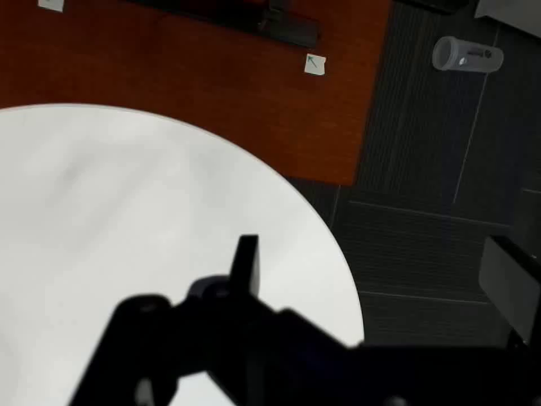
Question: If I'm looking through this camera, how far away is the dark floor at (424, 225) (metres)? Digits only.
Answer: 1.442

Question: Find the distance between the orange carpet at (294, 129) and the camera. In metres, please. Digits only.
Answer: 0.956

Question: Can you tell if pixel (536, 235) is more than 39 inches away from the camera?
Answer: Yes

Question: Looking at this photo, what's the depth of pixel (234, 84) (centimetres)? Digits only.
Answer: 91.2

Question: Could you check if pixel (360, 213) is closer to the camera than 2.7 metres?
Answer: Yes

